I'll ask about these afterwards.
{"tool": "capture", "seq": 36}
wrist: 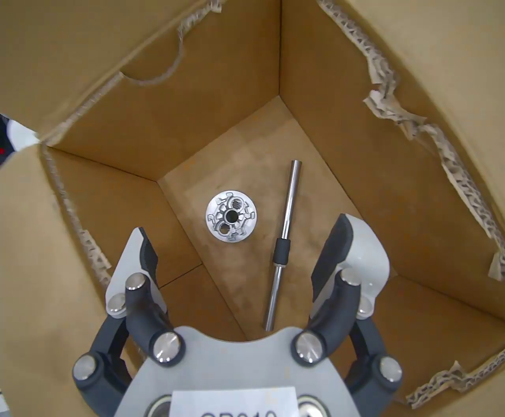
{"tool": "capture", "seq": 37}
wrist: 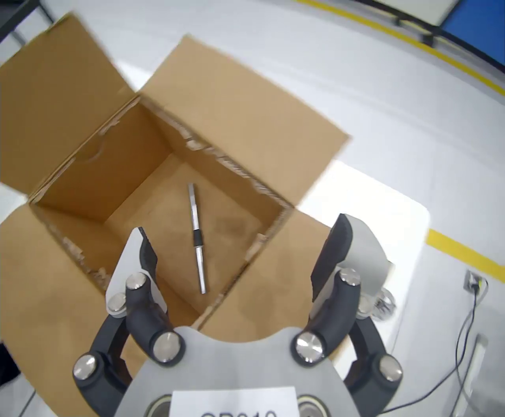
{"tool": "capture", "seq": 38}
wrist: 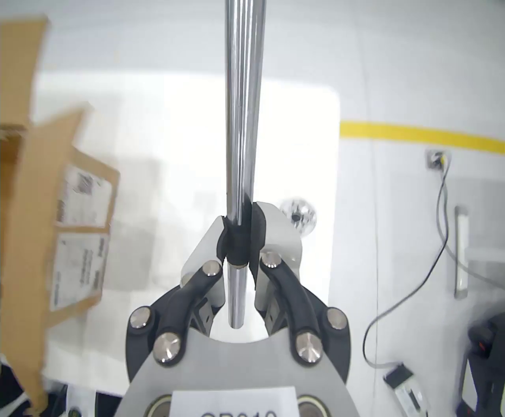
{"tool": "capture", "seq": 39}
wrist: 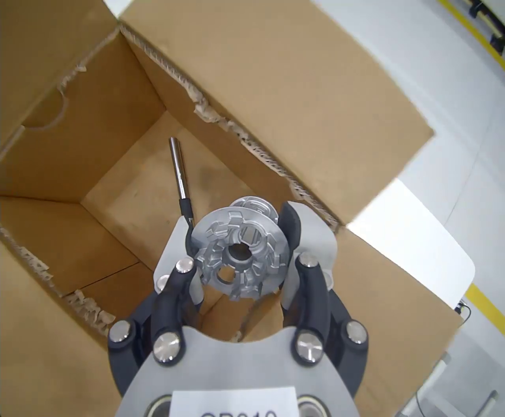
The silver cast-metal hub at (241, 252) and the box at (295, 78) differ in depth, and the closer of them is the silver cast-metal hub.
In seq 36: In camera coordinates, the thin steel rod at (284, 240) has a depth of 26 centimeters.
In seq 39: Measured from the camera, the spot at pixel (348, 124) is 18 centimeters away.
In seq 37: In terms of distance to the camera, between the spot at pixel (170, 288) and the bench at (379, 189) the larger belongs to the bench at (379, 189).
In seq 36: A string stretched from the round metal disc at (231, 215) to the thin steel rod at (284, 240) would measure 8 centimeters.
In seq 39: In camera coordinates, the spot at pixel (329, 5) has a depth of 110 centimeters.
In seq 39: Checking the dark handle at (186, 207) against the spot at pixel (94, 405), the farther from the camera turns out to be the dark handle at (186, 207).
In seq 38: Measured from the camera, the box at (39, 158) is 16 centimeters away.
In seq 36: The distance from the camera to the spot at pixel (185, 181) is 30 centimeters.
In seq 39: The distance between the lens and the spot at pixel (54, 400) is 15 centimeters.
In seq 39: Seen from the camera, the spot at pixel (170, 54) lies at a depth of 18 centimeters.
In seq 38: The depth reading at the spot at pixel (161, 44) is 107 centimeters.
